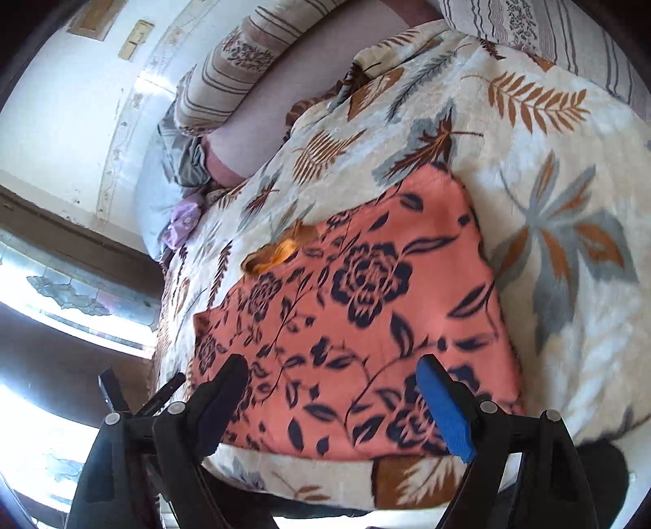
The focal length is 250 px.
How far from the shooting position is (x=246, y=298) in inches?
14.00

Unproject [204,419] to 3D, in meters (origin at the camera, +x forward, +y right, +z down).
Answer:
(0.067, -0.041, 0.044)

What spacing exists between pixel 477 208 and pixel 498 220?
0.079 ft

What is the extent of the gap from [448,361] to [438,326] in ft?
0.081

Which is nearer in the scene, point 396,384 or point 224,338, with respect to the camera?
point 396,384

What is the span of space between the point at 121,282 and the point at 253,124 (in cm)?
110.8

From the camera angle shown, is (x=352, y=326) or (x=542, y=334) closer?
(x=542, y=334)

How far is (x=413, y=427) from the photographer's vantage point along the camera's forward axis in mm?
143

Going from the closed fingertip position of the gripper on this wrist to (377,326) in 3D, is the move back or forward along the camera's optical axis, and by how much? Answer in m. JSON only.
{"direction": "forward", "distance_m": 0.057}

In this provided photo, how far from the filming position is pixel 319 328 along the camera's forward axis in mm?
228

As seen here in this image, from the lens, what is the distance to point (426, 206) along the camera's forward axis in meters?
0.197

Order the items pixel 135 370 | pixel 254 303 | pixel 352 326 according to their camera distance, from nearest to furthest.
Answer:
pixel 352 326 → pixel 254 303 → pixel 135 370

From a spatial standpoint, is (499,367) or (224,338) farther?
(224,338)

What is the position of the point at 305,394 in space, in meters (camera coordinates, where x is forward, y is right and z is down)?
(0.201, -0.021, 0.093)

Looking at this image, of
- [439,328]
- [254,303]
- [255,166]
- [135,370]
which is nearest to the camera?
[439,328]

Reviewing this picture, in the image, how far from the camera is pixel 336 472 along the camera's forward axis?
192 mm

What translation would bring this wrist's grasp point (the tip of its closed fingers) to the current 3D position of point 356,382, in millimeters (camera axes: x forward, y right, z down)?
(51, 19, 36)

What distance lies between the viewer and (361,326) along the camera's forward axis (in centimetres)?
19.9

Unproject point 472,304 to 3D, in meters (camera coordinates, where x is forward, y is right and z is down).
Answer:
(0.140, 0.090, 0.011)

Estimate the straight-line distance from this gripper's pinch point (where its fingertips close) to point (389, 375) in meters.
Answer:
0.063

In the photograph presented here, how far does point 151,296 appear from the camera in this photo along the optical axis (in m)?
1.124

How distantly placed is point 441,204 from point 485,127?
129mm

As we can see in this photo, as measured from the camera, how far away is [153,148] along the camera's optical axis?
66.5 centimetres

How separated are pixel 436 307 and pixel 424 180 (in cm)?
12.1

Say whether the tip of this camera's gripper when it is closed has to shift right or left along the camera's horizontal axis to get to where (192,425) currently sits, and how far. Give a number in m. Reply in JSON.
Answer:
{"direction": "left", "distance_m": 0.045}

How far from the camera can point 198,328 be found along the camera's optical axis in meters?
0.429

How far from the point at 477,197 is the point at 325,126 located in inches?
14.58
